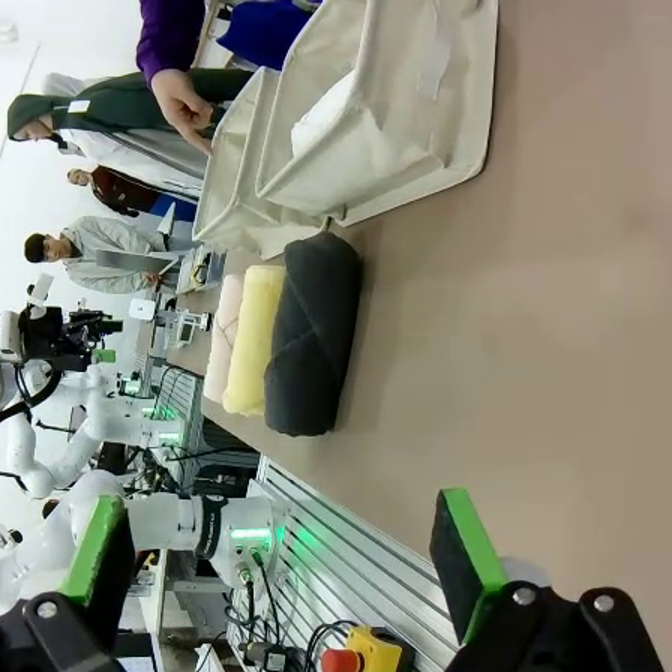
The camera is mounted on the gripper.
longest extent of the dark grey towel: 0.22 m.
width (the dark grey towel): 0.08 m.
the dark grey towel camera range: 0.56 m.
